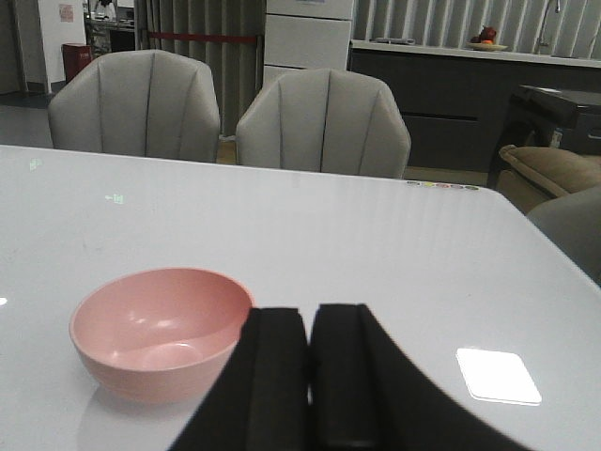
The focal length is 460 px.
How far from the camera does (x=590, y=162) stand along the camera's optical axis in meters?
1.432

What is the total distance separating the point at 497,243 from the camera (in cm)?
66.8

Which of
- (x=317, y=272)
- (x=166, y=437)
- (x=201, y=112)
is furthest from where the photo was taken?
(x=201, y=112)

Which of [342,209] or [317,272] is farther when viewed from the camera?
[342,209]

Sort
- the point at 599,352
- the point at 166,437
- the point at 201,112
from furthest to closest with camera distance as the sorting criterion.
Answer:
the point at 201,112 → the point at 599,352 → the point at 166,437

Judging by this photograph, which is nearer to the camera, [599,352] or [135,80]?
[599,352]

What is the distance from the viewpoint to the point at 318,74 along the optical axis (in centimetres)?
136.0

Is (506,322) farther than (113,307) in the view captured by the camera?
Yes

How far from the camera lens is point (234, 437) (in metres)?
0.070

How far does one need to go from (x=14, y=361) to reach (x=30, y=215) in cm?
31.7

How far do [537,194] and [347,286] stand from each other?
114.7 centimetres

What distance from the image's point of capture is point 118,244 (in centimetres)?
57.9

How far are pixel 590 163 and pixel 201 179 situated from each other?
3.996ft

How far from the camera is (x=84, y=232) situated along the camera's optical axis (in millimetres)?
602

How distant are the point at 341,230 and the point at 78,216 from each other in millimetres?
369

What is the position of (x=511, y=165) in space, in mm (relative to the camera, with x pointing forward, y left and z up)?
(1620, -744, 170)

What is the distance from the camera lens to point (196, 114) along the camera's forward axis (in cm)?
131.5

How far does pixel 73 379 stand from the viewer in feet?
1.196

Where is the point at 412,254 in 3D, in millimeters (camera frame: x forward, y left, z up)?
(615, -153, -52)

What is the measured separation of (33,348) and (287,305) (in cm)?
23.0

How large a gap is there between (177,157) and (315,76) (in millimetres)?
476

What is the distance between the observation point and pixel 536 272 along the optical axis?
59.5cm

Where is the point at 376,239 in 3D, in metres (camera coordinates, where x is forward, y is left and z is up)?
(0.651, -0.111, -0.034)
